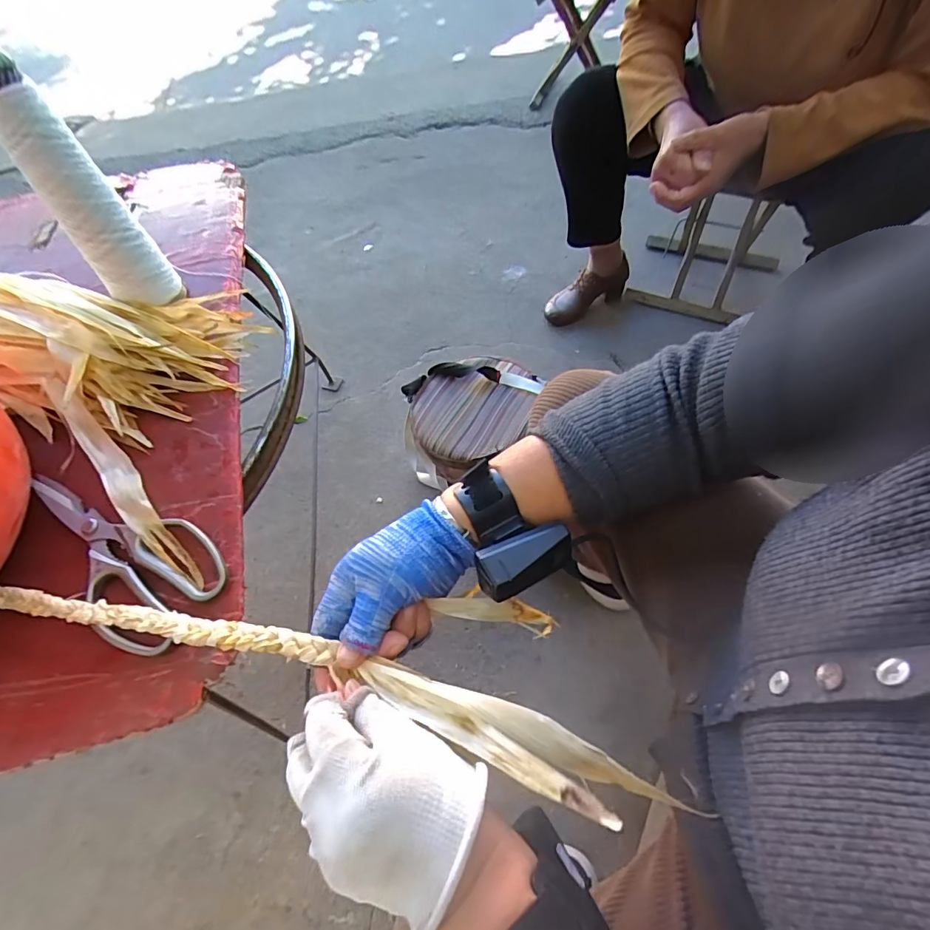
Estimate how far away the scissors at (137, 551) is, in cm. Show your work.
Edge pixels: (34, 492), (219, 550)
True size across the line of sight ≈ 16.1 cm
Size in the image = √((219 − 34)² + (550 − 492)²) = 194 px
Focal length ≈ 470 px
Depth = focal length × true size ÷ size in the image = 470 × 16.1 ÷ 194 = 39.0 cm
